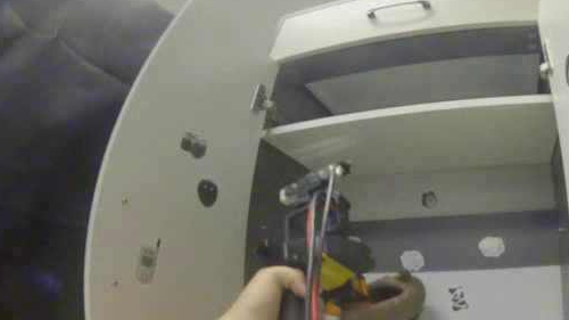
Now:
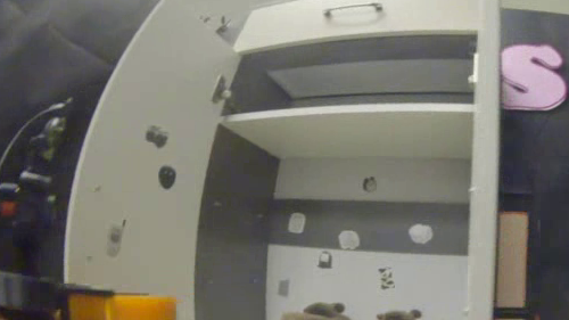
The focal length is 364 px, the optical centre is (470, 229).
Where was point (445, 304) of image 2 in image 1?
[528, 319]
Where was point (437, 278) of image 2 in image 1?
[515, 293]
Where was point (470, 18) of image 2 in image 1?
[526, 9]
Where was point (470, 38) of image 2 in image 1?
[529, 29]
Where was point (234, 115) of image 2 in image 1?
[278, 128]
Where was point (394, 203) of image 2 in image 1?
[457, 217]
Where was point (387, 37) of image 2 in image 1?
[439, 33]
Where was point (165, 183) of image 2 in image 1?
[205, 200]
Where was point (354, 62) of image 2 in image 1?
[402, 66]
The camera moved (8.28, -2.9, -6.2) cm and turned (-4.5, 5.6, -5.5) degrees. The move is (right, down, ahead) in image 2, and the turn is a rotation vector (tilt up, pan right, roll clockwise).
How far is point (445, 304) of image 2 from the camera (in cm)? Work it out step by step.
In image 1: (528, 319)
Lens distortion: too large to triangulate
Depth by eye: about 77.1 cm
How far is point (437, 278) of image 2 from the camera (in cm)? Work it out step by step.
In image 1: (515, 293)
Lens distortion: too large to triangulate
Depth by eye: about 77.9 cm
